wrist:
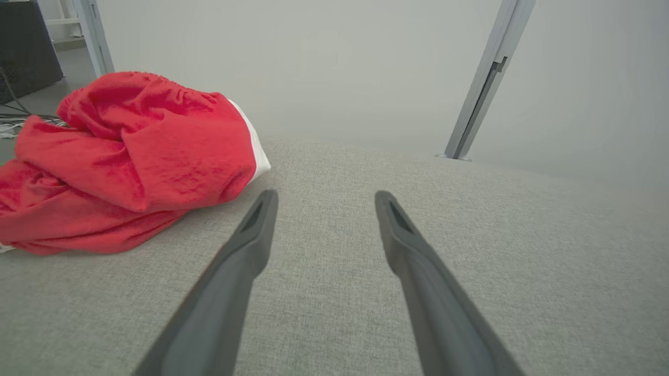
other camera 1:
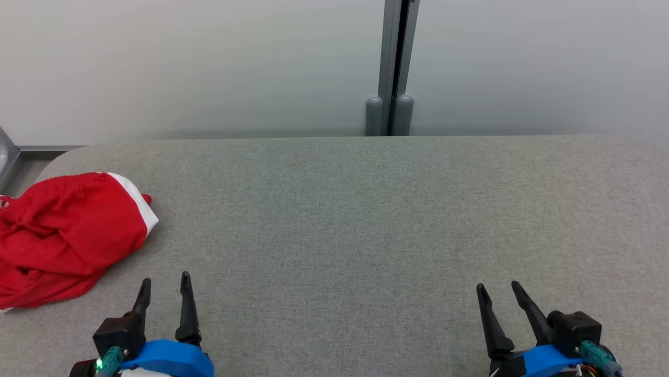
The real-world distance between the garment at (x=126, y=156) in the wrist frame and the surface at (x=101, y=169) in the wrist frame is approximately 1.9 centimeters.
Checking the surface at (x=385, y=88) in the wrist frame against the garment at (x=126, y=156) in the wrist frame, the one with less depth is the garment at (x=126, y=156) in the wrist frame.
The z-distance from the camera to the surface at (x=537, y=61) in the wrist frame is 56.3 centimeters.
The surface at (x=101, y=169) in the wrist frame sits 17.9 centimeters from the camera.
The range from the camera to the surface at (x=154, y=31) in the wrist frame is 63.9 centimeters.
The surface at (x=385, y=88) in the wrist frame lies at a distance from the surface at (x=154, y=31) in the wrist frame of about 61.5 centimeters.
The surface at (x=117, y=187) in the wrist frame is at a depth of 18.2 centimeters.
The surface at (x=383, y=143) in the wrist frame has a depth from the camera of 71.7 centimeters.
